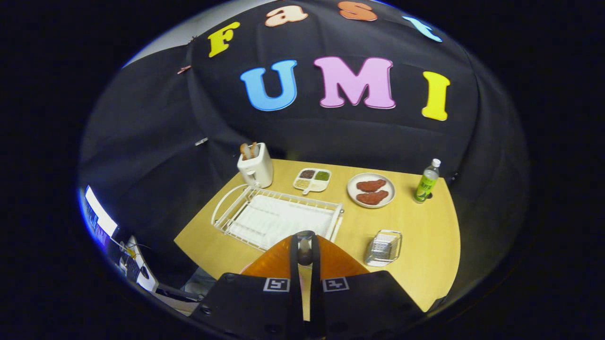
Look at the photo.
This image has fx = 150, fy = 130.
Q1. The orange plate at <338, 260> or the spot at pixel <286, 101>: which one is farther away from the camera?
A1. The spot at pixel <286, 101>

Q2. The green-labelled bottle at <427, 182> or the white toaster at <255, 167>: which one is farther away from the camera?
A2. The white toaster

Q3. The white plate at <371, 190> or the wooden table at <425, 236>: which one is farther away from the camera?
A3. The white plate

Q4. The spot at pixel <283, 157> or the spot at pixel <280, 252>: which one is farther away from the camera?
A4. The spot at pixel <283, 157>

